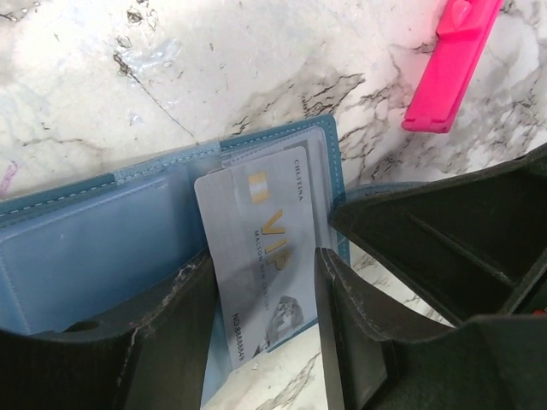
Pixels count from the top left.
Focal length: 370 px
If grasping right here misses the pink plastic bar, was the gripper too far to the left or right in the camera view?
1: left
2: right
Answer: 1
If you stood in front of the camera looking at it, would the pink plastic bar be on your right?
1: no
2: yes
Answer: 1
